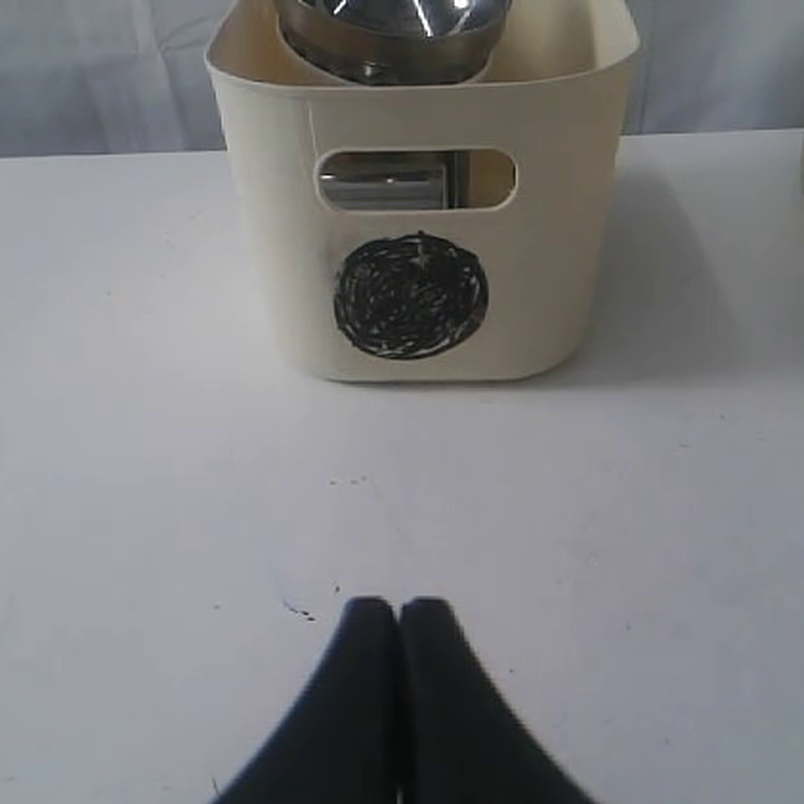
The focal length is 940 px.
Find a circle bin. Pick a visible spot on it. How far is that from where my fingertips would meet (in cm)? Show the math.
Where the fingertips would meet: at (397, 666), depth ≈ 12.0 cm
Circle bin: at (466, 287), depth ≈ 40.4 cm
Forward = object depth − fingertip depth = 40.4 − 12.0 = 28.4 cm
Right of the fingertips ≈ 3.4 cm
Down from the fingertips ≈ -8.7 cm
Straight-line distance = √(forward² + right² + down²) = √(28.4² + 3.4² + (-8.7)²) = 29.9 cm
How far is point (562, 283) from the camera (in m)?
0.412
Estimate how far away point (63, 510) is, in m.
0.379
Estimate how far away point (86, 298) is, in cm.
52.6
